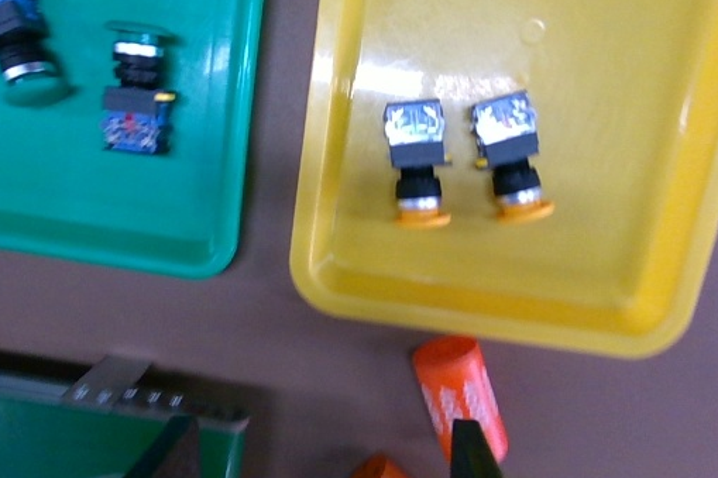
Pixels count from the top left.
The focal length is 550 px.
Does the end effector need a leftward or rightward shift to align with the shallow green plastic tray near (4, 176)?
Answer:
Left
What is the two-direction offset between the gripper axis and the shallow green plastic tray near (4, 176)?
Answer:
23.5 cm left / 8.1 cm up
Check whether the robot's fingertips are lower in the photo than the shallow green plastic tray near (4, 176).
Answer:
Yes
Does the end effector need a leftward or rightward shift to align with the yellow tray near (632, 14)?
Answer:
Right
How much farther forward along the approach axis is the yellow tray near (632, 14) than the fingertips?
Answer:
19.6 cm
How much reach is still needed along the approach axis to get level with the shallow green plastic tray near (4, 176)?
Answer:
22.3 cm
